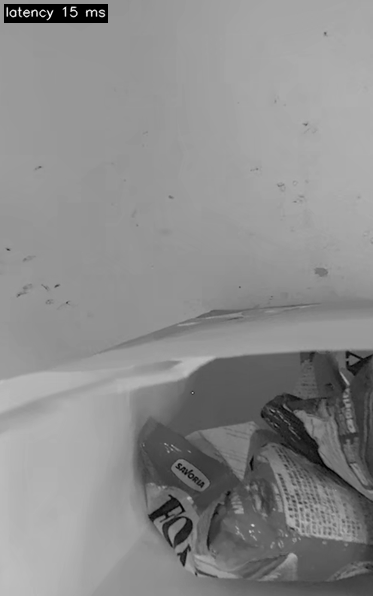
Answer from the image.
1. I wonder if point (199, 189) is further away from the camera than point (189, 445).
Yes
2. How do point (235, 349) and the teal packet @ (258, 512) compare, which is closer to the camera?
point (235, 349)
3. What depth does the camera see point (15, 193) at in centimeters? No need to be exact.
43
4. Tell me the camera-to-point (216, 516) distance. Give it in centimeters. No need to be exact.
24
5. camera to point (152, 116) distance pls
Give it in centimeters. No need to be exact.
39
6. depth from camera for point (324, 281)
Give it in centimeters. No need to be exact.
35
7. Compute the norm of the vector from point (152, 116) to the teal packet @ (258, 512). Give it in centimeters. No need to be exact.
29
